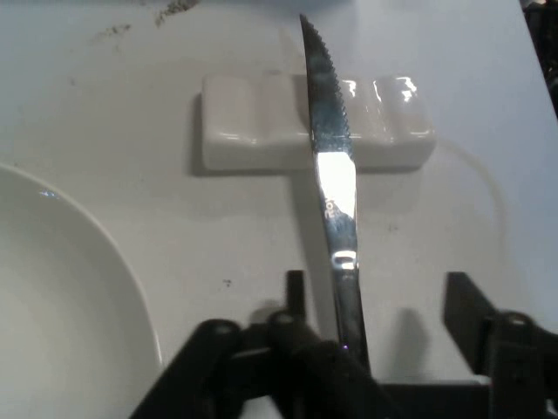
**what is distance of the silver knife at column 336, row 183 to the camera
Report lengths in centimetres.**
Somewhere near 22.5 cm.

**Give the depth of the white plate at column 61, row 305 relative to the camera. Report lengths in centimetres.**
It's about 19.6 cm away.

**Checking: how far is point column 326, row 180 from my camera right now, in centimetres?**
Somewhere near 22.5 cm.

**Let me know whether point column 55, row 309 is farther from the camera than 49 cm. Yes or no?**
no

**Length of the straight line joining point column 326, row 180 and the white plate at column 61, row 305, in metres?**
Best guess: 0.115 m.

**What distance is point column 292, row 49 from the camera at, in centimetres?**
Approximately 27.1 cm.

